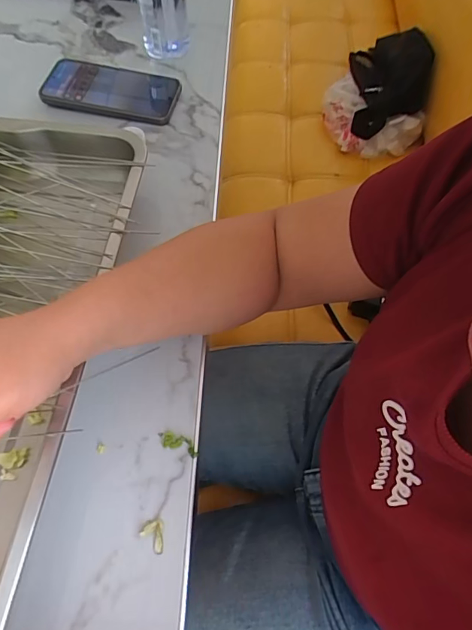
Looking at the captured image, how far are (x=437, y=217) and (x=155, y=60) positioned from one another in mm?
480

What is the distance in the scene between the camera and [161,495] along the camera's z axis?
1.114 feet

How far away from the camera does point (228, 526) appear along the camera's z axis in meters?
0.533

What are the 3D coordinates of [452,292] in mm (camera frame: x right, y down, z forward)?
(128, -14, 259)

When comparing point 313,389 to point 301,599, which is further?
point 313,389

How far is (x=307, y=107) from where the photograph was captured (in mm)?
1218

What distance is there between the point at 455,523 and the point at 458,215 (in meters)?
0.170

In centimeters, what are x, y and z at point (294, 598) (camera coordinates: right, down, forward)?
(6.1, 29.8, 46.1)

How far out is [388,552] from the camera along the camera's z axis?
26.1 centimetres

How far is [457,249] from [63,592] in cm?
34.8

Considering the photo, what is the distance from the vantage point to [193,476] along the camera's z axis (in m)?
0.348

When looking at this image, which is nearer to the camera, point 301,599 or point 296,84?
point 301,599

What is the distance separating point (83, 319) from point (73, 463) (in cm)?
13.5

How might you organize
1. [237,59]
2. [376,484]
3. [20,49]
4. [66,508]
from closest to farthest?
[376,484] < [66,508] < [20,49] < [237,59]

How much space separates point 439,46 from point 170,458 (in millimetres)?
947

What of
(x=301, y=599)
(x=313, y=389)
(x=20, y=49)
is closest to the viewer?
(x=301, y=599)

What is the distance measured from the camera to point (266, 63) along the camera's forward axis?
1.149m

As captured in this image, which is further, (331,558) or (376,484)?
(331,558)

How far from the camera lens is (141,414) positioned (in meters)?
0.367

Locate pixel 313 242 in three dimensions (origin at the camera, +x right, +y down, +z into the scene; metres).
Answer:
(0.064, -0.060, 0.365)

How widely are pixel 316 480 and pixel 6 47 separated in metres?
0.694

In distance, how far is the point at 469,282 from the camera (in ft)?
0.815

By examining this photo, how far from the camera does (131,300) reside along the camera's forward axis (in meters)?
0.308
